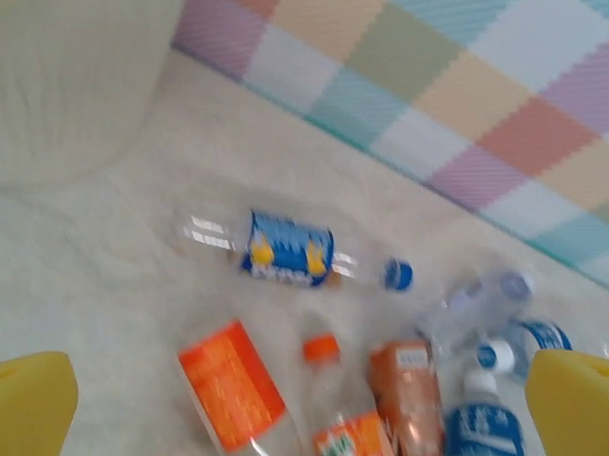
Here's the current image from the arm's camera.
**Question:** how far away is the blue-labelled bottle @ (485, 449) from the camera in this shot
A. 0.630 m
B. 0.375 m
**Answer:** B

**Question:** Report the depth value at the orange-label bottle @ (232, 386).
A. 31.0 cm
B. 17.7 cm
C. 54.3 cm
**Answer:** A

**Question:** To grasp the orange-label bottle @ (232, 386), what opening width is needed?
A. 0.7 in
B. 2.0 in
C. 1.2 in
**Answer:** B

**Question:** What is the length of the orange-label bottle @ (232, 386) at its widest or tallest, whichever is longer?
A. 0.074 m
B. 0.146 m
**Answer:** A

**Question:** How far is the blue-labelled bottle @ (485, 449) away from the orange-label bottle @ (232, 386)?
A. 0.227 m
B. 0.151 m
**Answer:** A

